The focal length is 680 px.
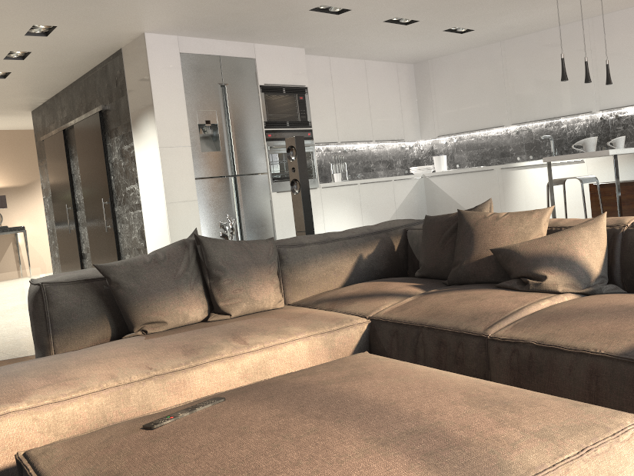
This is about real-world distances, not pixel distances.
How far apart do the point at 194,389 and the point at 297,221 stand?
1.93 m

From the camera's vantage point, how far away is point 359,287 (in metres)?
3.30

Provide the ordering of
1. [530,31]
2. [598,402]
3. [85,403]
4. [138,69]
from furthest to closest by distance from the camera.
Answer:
[530,31], [138,69], [85,403], [598,402]

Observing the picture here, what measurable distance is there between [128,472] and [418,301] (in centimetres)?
161

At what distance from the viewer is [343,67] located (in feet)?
26.9

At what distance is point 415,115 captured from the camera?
9080mm

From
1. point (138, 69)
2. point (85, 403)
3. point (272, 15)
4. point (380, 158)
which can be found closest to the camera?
point (85, 403)

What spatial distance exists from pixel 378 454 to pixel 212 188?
5.53 m

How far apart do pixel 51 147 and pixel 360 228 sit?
671 cm

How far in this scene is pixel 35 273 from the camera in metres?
12.1

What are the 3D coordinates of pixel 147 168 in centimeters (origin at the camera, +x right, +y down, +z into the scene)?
(-159, -66, 654)

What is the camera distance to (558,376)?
1972 millimetres

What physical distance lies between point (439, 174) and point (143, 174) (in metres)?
3.76

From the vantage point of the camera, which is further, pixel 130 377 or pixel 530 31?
pixel 530 31

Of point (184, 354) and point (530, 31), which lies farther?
point (530, 31)

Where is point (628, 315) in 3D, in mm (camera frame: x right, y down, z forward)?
(970, 243, 2041)

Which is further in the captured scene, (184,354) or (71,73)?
(71,73)

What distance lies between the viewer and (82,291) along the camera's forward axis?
2.91 m

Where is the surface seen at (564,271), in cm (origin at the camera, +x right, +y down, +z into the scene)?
(96, 13, 254)

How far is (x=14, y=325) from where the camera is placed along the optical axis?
6455mm

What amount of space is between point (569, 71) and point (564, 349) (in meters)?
6.28

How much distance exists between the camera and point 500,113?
8175 millimetres

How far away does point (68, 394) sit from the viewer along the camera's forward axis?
219 centimetres
